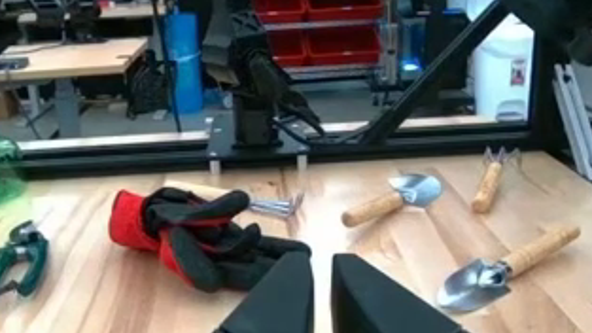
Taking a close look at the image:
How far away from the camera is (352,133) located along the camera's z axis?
796 millimetres

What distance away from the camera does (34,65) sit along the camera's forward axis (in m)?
2.070

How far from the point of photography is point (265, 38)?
0.732 metres

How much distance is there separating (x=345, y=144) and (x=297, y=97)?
0.088 metres

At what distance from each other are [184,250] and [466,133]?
47.7cm

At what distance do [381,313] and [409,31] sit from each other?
464.1 cm

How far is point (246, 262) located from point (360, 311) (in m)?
0.402

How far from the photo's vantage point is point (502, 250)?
53.1cm

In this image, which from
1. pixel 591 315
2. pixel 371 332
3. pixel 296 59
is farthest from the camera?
pixel 296 59

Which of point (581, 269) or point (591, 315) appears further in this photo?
point (581, 269)

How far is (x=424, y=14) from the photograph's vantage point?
13.964 ft

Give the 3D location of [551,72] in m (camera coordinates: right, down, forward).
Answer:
(0.309, -0.113, 0.758)

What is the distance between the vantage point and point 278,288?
3.47 inches

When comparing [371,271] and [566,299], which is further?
[566,299]

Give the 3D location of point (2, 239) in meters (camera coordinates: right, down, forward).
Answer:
(-0.286, 0.071, 0.580)

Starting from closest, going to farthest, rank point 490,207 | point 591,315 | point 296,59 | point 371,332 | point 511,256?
point 371,332
point 591,315
point 511,256
point 490,207
point 296,59

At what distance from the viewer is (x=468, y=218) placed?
597 mm

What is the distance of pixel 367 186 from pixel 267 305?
61.3cm

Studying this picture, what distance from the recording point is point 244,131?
2.488 feet

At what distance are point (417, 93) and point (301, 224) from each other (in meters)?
0.261

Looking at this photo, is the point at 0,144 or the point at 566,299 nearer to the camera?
the point at 566,299

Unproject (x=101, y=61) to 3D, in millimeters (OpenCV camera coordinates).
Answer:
(-666, -358, 2068)

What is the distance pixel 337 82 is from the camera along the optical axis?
15.836ft
